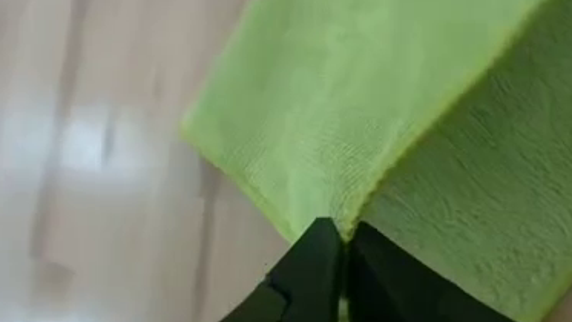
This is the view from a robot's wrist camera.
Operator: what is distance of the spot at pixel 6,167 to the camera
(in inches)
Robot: ~10.9 in
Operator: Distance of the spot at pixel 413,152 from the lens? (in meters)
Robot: ~0.166 m
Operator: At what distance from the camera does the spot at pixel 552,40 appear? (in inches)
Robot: ~6.0 in
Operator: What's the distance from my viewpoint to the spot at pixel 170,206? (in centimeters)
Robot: ~22.2 cm
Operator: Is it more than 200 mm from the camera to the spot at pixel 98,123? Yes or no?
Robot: Yes
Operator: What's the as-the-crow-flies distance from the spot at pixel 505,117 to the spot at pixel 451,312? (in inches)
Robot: ~4.2 in
